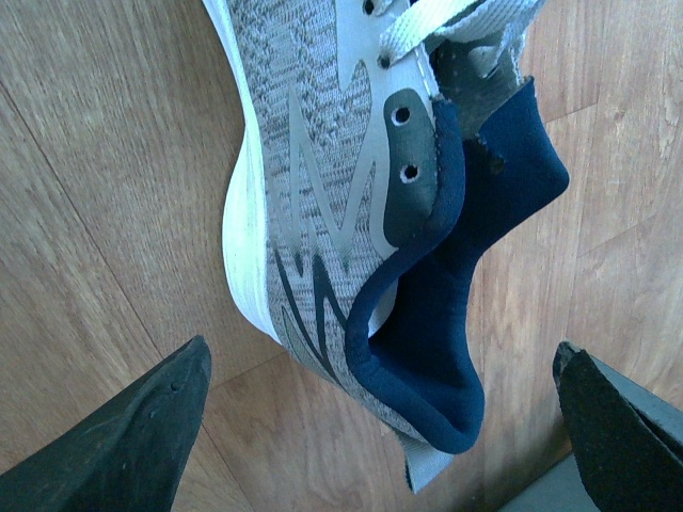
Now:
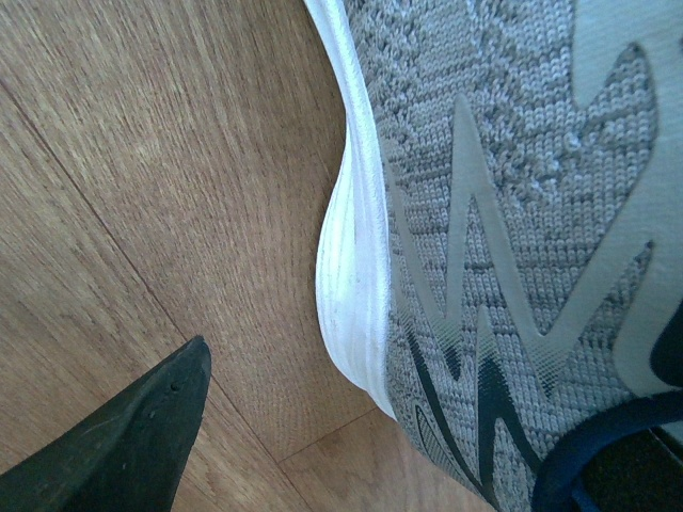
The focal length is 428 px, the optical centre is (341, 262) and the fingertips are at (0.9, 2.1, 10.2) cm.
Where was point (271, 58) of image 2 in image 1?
[191, 62]
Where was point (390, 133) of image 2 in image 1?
[258, 110]
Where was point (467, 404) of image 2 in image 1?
[308, 292]
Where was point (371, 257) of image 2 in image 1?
[254, 202]
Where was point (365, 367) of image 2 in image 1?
[254, 294]
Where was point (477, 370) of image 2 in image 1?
[311, 265]
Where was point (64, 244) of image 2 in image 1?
[20, 185]
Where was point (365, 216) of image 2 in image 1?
[251, 172]
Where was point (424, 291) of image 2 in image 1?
[280, 215]
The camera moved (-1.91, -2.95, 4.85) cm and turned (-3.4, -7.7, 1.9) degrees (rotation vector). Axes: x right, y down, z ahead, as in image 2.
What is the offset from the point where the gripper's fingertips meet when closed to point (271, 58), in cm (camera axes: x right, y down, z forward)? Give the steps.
Same point in image 1: (191, 62)
Lens distortion: small, but the point shifts too little to triangulate reliably
Depth by eye ≈ 11.7 cm
Right of the camera = (x - centre x) · depth / focal length = (271 - 341) · 11.7 / 428 = -1.9 cm
Down from the camera = (y - centre y) · depth / focal length = (58 - 262) · 11.7 / 428 = -5.6 cm
Offset = (right, down, depth) - fingertips = (-1.9, -5.6, 11.7) - (0.9, 2.1, 10.2) = (-2.8, -7.7, 1.5) cm
Between the fingers? no
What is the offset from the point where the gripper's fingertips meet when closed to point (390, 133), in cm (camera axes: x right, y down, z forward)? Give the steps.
Same point in image 1: (258, 110)
Lens distortion: small
Without the rotation = (258, 110) rotated by (3.4, 7.7, -1.9) degrees = (310, 86)
Disparity in x = 310 - 390 = -80 px
Pixels from centre = 310 - 341 = -31 px
Depth = (focal length · move right - pixels from centre · move ahead) / disparity = (428 · (-1.91) - (-31) · 4.85) / (-80) = (-817.48 - (-150.35)) / (-80) = -667.13 / (-80) = 8.3 cm
Right of the camera = (x - centre x) · depth / focal length = (390 - 341) · 8.3 / 428 = 1.0 cm
Down from the camera = (y - centre y) · depth / focal length = (133 - 262) · 8.3 / 428 = -2.5 cm
Offset = (right, down, depth) - fingertips = (1.0, -2.5, 8.3) - (0.9, 2.1, 10.2) = (0.1, -4.6, -1.9) cm
Between the fingers? no
